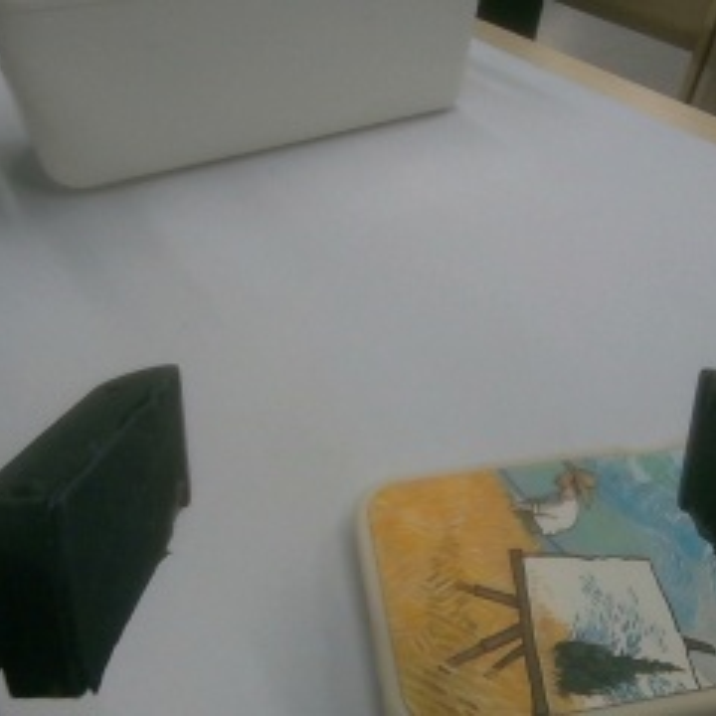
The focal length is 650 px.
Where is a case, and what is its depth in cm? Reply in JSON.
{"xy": [550, 595], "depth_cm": 17.4}
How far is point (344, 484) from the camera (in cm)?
21.3
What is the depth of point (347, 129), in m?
0.397
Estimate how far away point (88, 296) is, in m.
0.277
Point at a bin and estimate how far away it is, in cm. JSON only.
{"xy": [219, 76], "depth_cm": 33.3}
